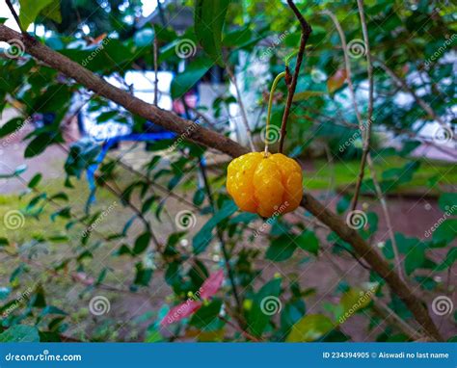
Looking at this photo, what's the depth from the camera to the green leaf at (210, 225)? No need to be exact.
~30 centimeters.
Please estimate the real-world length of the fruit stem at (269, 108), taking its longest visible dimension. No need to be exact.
~3 centimeters.
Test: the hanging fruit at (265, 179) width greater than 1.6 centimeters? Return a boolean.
True
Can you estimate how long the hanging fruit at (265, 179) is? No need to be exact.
~5 centimeters.
